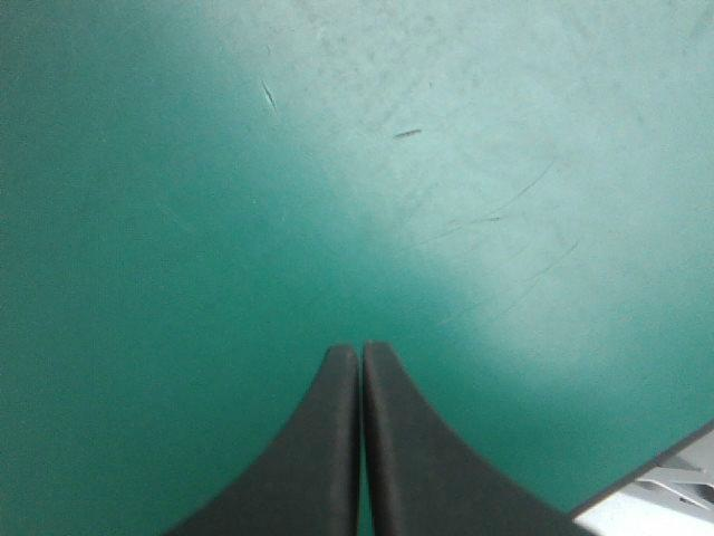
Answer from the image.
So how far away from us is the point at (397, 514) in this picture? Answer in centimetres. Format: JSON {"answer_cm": 6.1}
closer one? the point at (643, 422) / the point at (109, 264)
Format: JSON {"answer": "point at (643, 422)"}
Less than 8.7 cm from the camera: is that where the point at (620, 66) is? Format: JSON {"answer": false}
